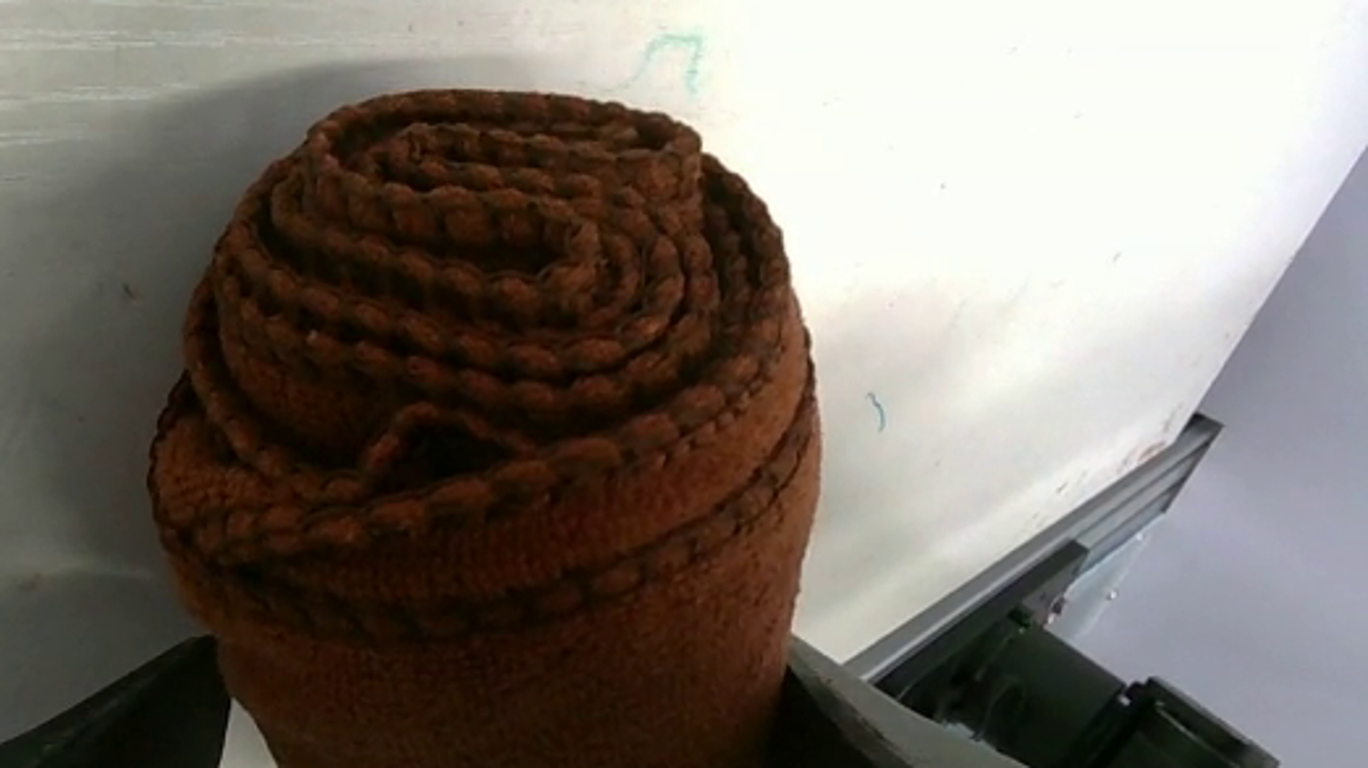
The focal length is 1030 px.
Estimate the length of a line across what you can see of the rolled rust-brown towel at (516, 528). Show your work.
True size: about 6.6 cm
Edges: (146, 476), (800, 568)
Size in the image = sqrt((800 - 146)^2 + (568 - 476)^2) = 660 px
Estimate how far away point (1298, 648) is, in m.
0.668
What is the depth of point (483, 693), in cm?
9.5
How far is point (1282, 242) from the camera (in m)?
0.511
